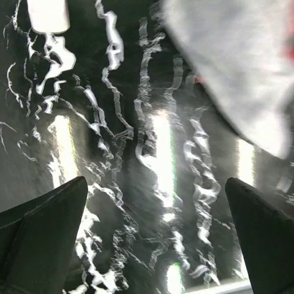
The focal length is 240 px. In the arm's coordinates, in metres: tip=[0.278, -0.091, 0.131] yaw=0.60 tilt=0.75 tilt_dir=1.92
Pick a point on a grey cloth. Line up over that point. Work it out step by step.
Grey cloth: pixel (240, 67)
Going straight down, the gripper lands at: (134, 151)
Offset right in the picture ≈ 0.086 m
Offset up in the picture ≈ 0.084 m
Picture right, in the arm's axes = (cos(yaw), sin(yaw)) = (cos(0.60), sin(0.60)) = (0.825, 0.565)
Picture up, in the arm's axes = (-sin(yaw), cos(yaw)) = (-0.565, 0.825)
Move = offset right × picture right + offset up × picture up = 0.086 × (0.825, 0.565) + 0.084 × (-0.565, 0.825) = (0.023, 0.118) m
New position = tip + move = (0.278, -0.091) + (0.023, 0.118) = (0.301, 0.027) m
Length of the move = √(0.023² + 0.118²) = 0.120 m
Already lined up (within 0.02 m)? 0.120 ≥ 0.02, so no
